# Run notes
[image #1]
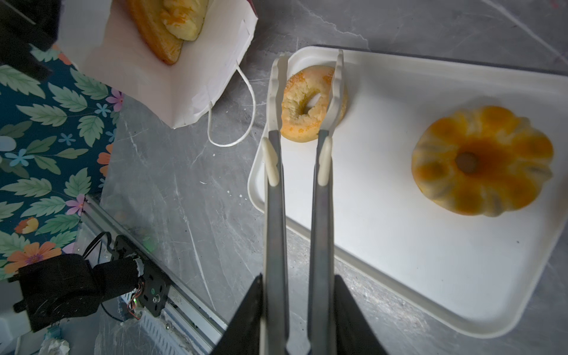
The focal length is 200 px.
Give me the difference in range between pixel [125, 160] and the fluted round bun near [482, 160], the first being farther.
31 cm
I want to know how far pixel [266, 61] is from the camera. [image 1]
31 cm
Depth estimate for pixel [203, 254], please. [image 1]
35 cm
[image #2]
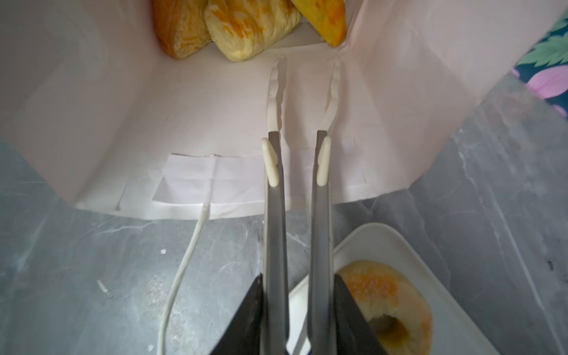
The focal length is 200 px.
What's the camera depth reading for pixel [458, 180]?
24 cm
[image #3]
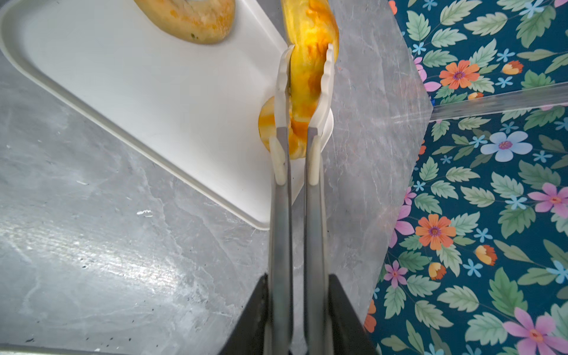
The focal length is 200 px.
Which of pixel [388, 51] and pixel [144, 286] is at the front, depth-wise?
Pixel [144, 286]
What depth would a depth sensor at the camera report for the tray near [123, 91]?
19 cm
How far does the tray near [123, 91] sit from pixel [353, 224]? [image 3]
40 cm
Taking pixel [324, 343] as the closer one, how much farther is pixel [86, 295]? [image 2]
10 cm
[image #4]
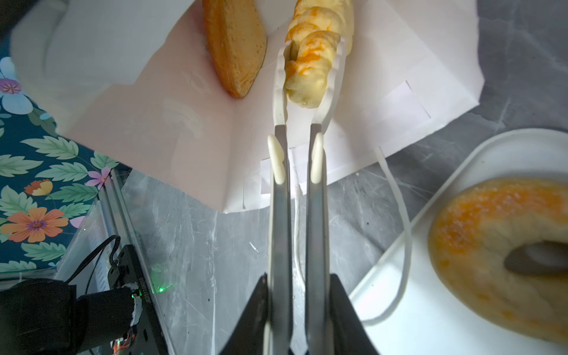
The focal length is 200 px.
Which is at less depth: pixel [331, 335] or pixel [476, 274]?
Pixel [331, 335]
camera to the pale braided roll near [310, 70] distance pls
14 cm
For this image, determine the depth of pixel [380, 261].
17 cm
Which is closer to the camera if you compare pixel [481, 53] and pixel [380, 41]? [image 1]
Pixel [481, 53]
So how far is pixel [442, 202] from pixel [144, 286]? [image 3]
64 cm
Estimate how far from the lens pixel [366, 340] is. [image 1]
6 cm
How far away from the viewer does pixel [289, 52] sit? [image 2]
21 cm
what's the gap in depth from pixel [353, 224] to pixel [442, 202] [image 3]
12 cm
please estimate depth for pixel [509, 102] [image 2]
28 cm
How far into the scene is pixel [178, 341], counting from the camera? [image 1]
35 cm
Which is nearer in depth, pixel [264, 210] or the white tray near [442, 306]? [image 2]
Pixel [264, 210]
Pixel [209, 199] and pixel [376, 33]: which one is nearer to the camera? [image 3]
Pixel [209, 199]
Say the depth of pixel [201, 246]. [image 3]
24 cm
